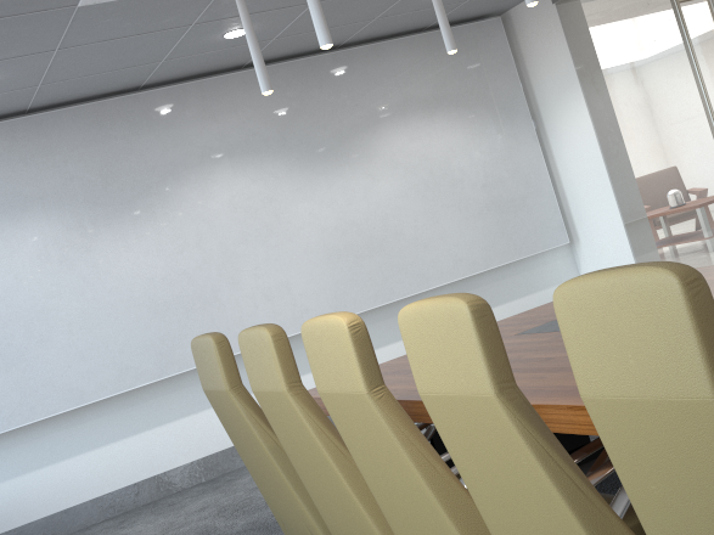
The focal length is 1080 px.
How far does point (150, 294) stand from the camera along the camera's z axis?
371 inches

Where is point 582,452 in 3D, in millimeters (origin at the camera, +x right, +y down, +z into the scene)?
(746, 612, 3596)

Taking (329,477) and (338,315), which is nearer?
(338,315)

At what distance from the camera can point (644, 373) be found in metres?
2.10

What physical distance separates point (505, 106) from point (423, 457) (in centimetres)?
800

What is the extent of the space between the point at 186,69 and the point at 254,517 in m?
4.00

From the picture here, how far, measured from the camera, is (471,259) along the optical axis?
420 inches

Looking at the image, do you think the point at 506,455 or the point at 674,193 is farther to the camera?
the point at 674,193

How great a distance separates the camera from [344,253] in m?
10.2

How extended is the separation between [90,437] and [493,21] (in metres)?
5.67

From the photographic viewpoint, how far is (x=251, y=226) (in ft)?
32.2

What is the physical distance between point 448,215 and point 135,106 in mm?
3186

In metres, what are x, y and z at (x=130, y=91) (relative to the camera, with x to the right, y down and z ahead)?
(-2.04, -1.58, 9.72)

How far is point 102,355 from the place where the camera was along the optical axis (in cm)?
923

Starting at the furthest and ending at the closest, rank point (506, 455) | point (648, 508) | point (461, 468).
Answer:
1. point (461, 468)
2. point (506, 455)
3. point (648, 508)

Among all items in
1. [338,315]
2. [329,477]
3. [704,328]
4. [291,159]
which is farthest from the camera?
[291,159]

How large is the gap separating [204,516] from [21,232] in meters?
2.83

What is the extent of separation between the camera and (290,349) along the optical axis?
4.17 meters

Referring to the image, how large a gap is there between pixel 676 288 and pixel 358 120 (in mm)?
8540

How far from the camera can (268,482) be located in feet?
16.9

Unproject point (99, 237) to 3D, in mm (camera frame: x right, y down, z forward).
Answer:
(-2195, -260, 9303)

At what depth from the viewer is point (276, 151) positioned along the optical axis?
9992mm
